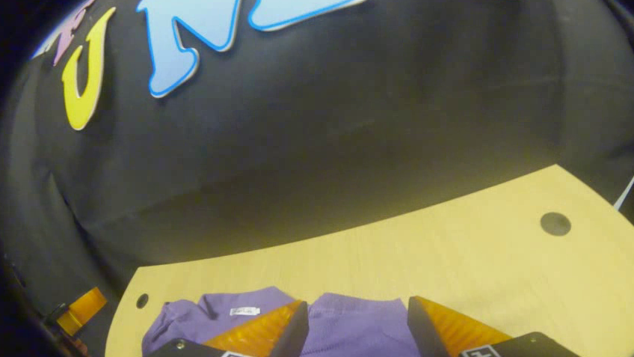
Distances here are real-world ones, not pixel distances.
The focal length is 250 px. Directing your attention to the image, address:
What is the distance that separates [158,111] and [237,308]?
375 millimetres

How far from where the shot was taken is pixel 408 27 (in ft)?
0.727

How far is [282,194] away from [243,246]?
0.564 feet

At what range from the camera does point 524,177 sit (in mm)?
329

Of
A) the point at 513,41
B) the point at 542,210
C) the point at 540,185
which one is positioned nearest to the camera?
the point at 513,41

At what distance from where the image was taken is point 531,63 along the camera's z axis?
0.690 feet

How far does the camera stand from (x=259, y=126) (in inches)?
12.43

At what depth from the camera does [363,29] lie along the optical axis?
232 millimetres

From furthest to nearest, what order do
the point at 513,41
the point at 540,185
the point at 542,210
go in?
the point at 540,185
the point at 542,210
the point at 513,41

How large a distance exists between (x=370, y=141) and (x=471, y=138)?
0.154m

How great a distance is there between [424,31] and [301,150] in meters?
0.245

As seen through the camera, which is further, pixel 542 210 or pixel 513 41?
pixel 542 210

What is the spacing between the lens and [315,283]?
12.88 inches

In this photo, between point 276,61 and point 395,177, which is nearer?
point 276,61

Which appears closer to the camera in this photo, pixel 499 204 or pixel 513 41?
pixel 513 41

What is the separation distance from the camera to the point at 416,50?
0.239 meters

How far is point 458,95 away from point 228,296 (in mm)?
492

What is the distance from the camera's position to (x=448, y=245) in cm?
29.3

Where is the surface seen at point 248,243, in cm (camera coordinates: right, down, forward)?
(-13.7, 14.0, 44.1)

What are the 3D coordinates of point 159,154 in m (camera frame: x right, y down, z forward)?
(-0.281, -0.052, 0.358)

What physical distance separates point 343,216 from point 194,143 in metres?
0.277

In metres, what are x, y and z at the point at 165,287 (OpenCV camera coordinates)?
(-0.374, 0.277, 0.431)

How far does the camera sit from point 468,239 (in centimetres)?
28.6
